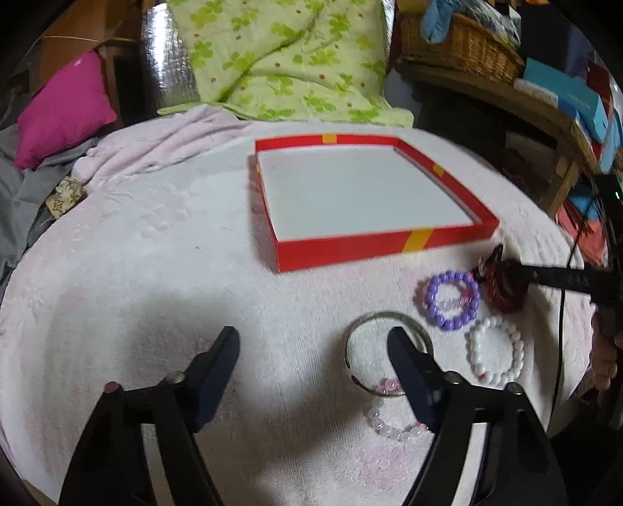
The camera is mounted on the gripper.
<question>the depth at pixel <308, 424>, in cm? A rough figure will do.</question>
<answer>around 12 cm</answer>
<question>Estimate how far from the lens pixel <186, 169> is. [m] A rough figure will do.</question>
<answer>around 0.34 m</answer>
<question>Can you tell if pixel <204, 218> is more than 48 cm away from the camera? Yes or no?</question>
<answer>no</answer>
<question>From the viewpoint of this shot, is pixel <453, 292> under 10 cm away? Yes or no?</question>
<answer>no</answer>
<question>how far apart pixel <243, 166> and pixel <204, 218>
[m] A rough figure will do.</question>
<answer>around 0.13 m</answer>
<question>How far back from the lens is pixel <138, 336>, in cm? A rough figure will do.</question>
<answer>around 15 cm</answer>
